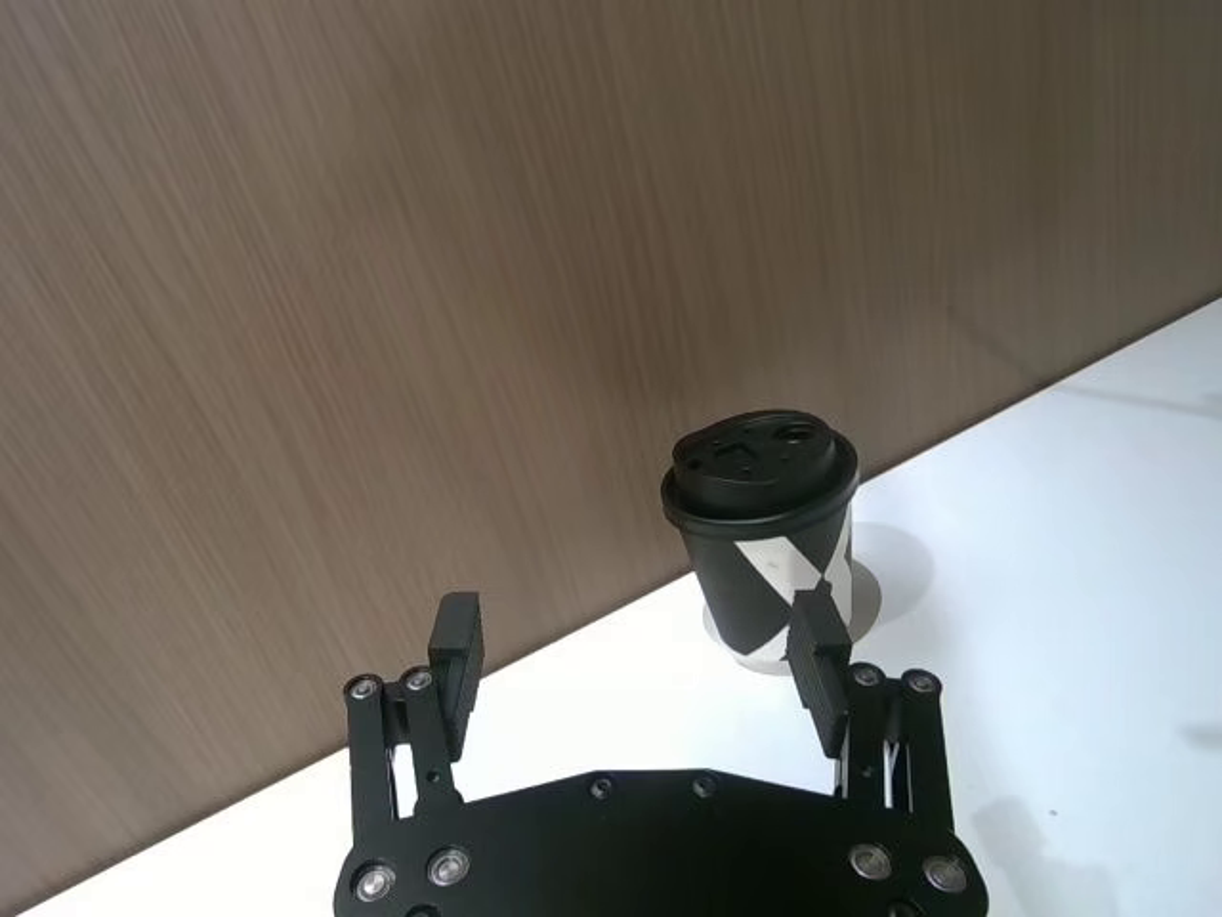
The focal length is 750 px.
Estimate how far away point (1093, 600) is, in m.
0.350
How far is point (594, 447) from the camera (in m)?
0.406
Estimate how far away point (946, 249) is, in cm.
46.5
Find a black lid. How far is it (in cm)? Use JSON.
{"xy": [760, 467], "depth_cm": 32.0}
